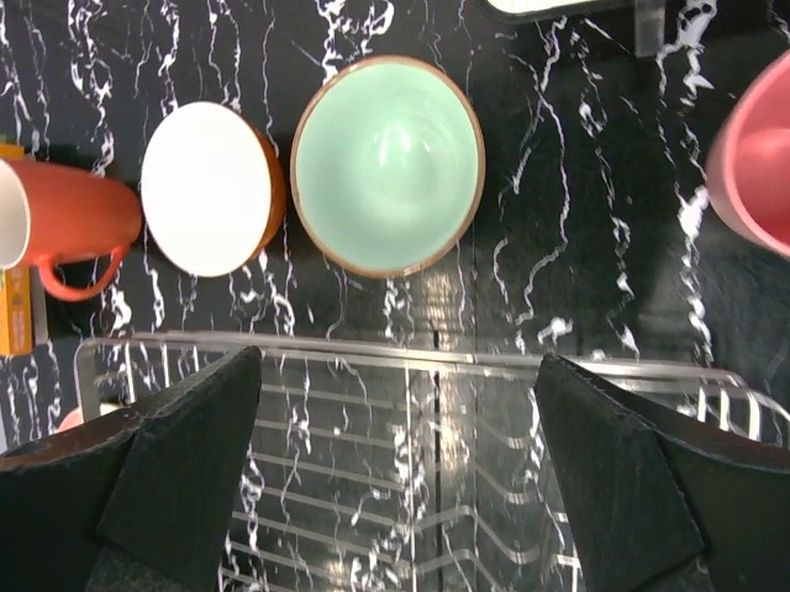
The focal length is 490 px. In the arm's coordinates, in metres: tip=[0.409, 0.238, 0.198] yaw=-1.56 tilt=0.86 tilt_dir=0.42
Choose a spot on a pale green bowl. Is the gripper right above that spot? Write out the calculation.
Pale green bowl: at (386, 164)
Where the gripper would land: (515, 304)
Error right in the picture ≈ -0.076 m
Error up in the picture ≈ 0.090 m
Picture right, in the arm's axes = (cos(yaw), sin(yaw)) = (cos(-1.56), sin(-1.56)) = (0.011, -1.000)
Picture up, in the arm's axes = (-sin(yaw), cos(yaw)) = (1.000, 0.011)
Move = error right × picture right + error up × picture up = -0.076 × (0.011, -1.000) + 0.090 × (1.000, 0.011) = (0.089, 0.077) m
Goal = tip + move = (0.409, 0.238) + (0.089, 0.077) = (0.498, 0.315) m
Distance to move = √(0.089² + 0.077²) = 0.118 m
Lined up (within 0.02 m)? 0.118 ≥ 0.02, so no
